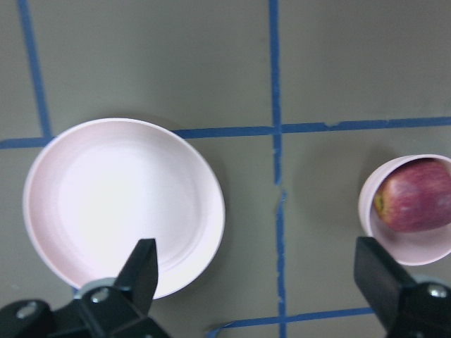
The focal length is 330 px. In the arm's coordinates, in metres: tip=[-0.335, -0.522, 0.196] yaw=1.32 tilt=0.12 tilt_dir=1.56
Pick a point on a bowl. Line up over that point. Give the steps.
Bowl: at (420, 248)
Where the gripper would land: (223, 169)
Error right in the image ≈ 0.214 m
Error up in the image ≈ -0.089 m
Image right, in the arm's axes = (cos(yaw), sin(yaw)) = (cos(1.32), sin(1.32)) = (0.248, 0.969)
Image up, in the arm's axes = (-sin(yaw), cos(yaw)) = (-0.969, 0.248)
Move = error right × image right + error up × image up = 0.214 × (0.248, 0.969) + (-0.089) × (-0.969, 0.248) = (0.139, 0.185) m
Target = tip + move = (-0.335, -0.522) + (0.139, 0.185) = (-0.196, -0.337) m
Length of the move = √(0.139² + 0.185²) = 0.231 m
Already lined up (within 0.02 m)? 0.231 ≥ 0.02, so no
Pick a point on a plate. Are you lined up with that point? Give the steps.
Plate: at (115, 182)
Where the gripper would land: (223, 169)
Error right in the image ≈ -0.116 m
Error up in the image ≈ -0.009 m
Image right, in the arm's axes = (cos(yaw), sin(yaw)) = (cos(1.32), sin(1.32)) = (0.248, 0.969)
Image up, in the arm's axes = (-sin(yaw), cos(yaw)) = (-0.969, 0.248)
Move = error right × image right + error up × image up = -0.116 × (0.248, 0.969) + (-0.009) × (-0.969, 0.248) = (-0.020, -0.115) m
Target = tip + move = (-0.335, -0.522) + (-0.020, -0.115) = (-0.355, -0.637) m
Length of the move = √((-0.020)² + (-0.115)²) = 0.117 m
Lined up (within 0.02 m)? 0.117 ≥ 0.02, so no
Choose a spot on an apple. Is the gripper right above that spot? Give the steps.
Apple: at (412, 200)
Where the gripper would land: (223, 169)
Error right in the image ≈ 0.174 m
Error up in the image ≈ -0.022 m
Image right, in the arm's axes = (cos(yaw), sin(yaw)) = (cos(1.32), sin(1.32)) = (0.248, 0.969)
Image up, in the arm's axes = (-sin(yaw), cos(yaw)) = (-0.969, 0.248)
Move = error right × image right + error up × image up = 0.174 × (0.248, 0.969) + (-0.022) × (-0.969, 0.248) = (0.064, 0.163) m
Target = tip + move = (-0.335, -0.522) + (0.064, 0.163) = (-0.271, -0.359) m
Length of the move = √(0.064² + 0.163²) = 0.175 m
Lined up (within 0.02 m)? 0.175 ≥ 0.02, so no
